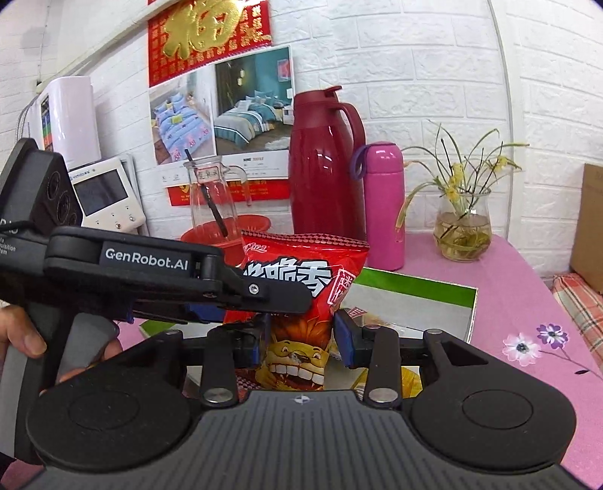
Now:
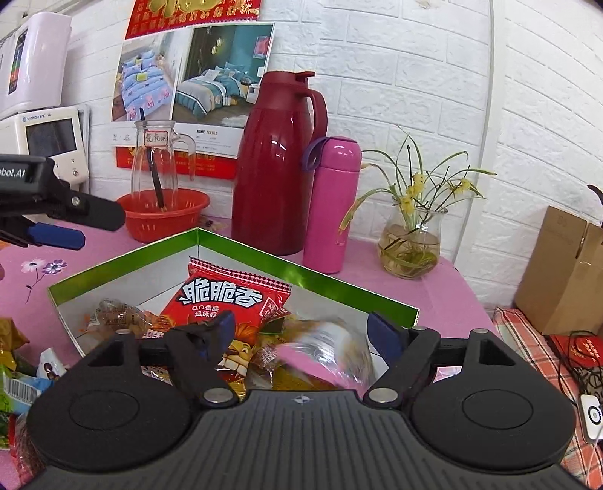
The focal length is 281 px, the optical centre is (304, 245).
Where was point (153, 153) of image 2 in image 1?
[208, 188]
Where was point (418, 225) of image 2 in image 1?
[467, 209]
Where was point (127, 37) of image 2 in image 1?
[151, 84]
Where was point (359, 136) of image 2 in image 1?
[395, 135]
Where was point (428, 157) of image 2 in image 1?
[463, 141]
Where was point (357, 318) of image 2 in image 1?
[425, 306]
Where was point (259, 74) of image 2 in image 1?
[289, 96]
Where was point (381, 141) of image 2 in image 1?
[416, 136]
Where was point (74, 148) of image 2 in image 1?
[125, 196]
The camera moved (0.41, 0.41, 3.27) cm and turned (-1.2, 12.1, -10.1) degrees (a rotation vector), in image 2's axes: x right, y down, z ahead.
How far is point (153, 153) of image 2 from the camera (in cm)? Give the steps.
In image 1: (208, 188)
Lens distortion: too large to triangulate
Estimated depth ≈ 42.6 cm
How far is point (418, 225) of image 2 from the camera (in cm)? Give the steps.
In image 1: (467, 209)
Lens distortion: too large to triangulate
Estimated depth ≈ 42.1 cm
